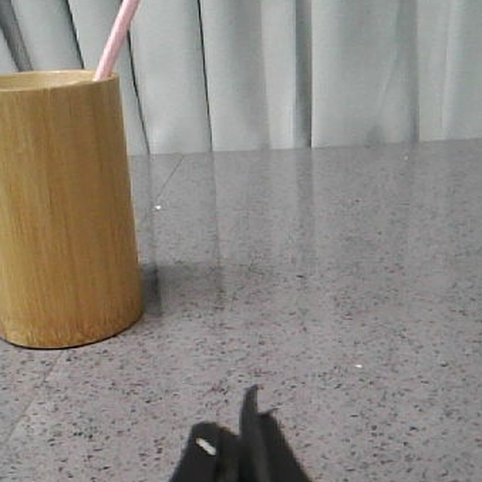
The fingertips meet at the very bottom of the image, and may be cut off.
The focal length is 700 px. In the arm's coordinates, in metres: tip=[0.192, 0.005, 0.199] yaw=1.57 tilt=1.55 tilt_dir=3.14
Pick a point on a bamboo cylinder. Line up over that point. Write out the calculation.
Bamboo cylinder: pixel (50, 208)
Going straight down, the gripper lands: below the image
Error right in the image ≈ -0.086 m
Error up in the image ≈ 0.224 m
Image right, in the arm's axes = (cos(yaw), sin(yaw)) = (cos(1.57), sin(1.57)) = (0.001, 1.000)
Image up, in the arm's axes = (-sin(yaw), cos(yaw)) = (-1.000, 0.001)
Move = error right × image right + error up × image up = -0.086 × (0.001, 1.000) + 0.224 × (-1.000, 0.001) = (-0.224, -0.086) m
Goal = tip + move = (0.192, 0.005) + (-0.224, -0.086) = (-0.032, -0.081) m
Length of the move = √((-0.224)² + (-0.086)²) = 0.240 m
Lined up to begin with (within 0.02 m)? 0.240 ≥ 0.02, so no
